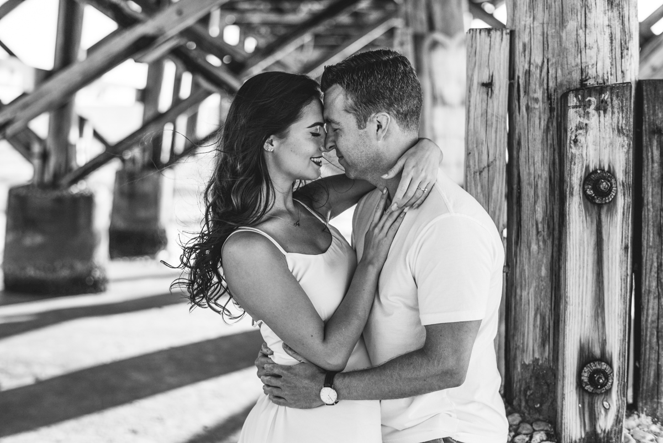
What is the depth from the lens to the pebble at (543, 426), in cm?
220.9
